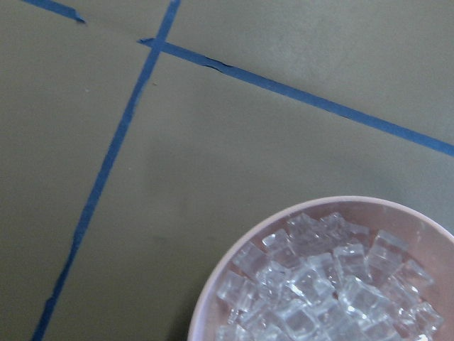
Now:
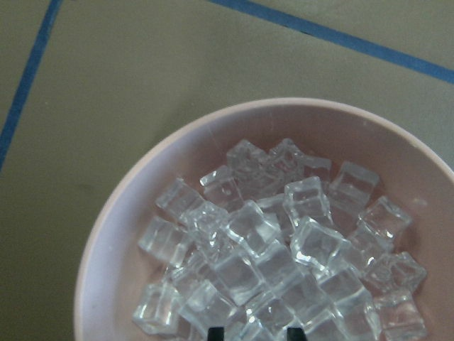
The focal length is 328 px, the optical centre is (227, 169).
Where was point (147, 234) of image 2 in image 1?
[222, 286]
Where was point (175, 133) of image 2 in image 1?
[264, 219]
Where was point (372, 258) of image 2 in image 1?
[402, 309]
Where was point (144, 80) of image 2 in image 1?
[210, 151]
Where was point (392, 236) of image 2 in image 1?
[417, 291]
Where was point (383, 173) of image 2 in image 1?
[410, 242]
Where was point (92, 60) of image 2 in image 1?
[168, 133]
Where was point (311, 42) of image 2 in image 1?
[346, 123]
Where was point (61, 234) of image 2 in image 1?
[139, 277]
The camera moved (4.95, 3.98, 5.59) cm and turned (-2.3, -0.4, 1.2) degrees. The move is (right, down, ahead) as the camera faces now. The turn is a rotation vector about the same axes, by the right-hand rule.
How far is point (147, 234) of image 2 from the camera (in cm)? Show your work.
In image 1: (222, 286)
Lens distortion: small
Corrected for the turn = (222, 286) rotated by (2.3, 0.4, -1.2) degrees = (227, 271)
Shift in x = 227 - 147 = 80 px
Pixels from centre = 227 - 227 = 0 px
Depth = (focal length * move right - pixels from centre * move ahead) / shift = (328 * 4.95 - 0 * 5.59) / 80 = (1623.6 - 0) / 80 = 1623.6 / 80 = 20.3 cm
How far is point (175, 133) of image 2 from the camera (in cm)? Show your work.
In image 1: (264, 219)
Lens distortion: small
Corrected for the turn = (264, 219) rotated by (2.3, 0.4, -1.2) degrees = (267, 205)
Shift in x = 267 - 175 = 92 px
Pixels from centre = 267 - 227 = 40 px
Depth = (focal length * move right - pixels from centre * move ahead) / shift = (328 * 4.95 - 40 * 5.59) / 92 = (1623.6 - 223.6) / 92 = 1400 / 92 = 15.2 cm
